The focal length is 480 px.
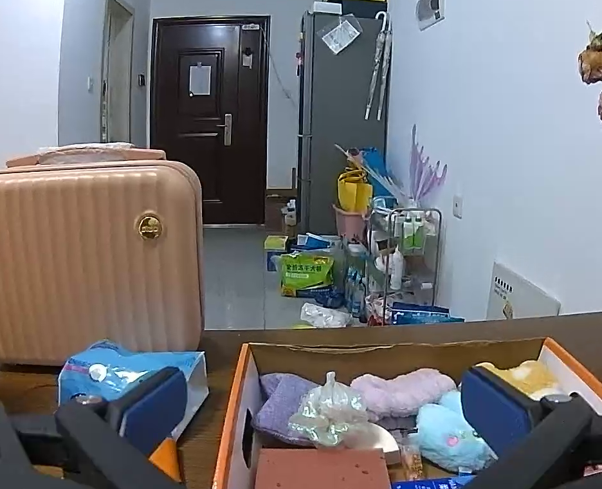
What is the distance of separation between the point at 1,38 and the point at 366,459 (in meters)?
2.88

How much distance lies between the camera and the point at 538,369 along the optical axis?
0.42 m

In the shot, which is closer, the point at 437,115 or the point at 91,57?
the point at 437,115

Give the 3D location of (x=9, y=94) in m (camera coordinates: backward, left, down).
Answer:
(-2.261, 1.650, -0.846)

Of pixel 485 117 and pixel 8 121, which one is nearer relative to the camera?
pixel 485 117

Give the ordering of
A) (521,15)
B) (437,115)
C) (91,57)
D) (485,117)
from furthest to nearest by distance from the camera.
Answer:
(91,57) → (437,115) → (485,117) → (521,15)

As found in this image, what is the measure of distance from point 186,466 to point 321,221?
2.81 metres

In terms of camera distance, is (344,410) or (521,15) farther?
(521,15)

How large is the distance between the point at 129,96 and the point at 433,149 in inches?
109.66

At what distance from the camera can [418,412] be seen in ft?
1.32

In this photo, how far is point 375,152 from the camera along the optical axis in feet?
9.62

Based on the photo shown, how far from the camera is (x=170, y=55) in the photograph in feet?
14.21

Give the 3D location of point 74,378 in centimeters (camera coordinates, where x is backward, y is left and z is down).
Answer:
(-40.6, 21.5, 12.5)

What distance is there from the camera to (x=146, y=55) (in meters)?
4.25

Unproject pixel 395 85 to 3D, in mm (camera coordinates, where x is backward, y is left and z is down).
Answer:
(-2806, -575, -982)

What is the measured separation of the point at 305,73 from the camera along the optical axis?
2910 mm

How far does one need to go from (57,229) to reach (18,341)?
150 mm

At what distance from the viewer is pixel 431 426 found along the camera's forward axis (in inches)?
14.69

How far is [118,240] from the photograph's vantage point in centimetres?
47.5

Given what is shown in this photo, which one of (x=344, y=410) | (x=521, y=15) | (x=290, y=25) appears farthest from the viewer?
(x=290, y=25)

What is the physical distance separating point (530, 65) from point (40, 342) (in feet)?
4.77

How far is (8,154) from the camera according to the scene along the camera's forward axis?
7.667 ft

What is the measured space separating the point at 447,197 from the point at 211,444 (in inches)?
72.23
